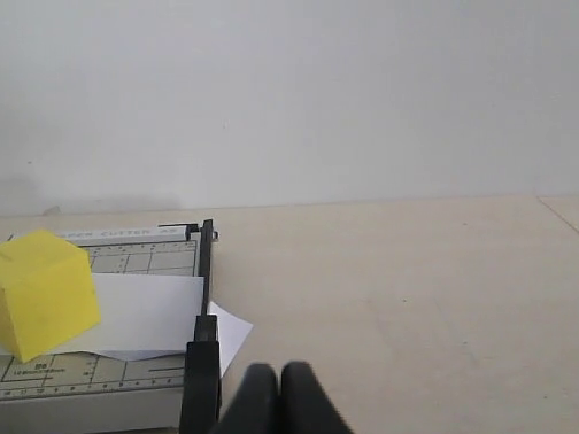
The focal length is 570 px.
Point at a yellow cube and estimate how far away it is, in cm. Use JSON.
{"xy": [30, 284], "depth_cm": 37.9}
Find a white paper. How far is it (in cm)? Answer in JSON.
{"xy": [148, 310], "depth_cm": 44.6}
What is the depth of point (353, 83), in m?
0.64
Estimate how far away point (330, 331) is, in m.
0.48
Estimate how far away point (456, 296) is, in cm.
52.6
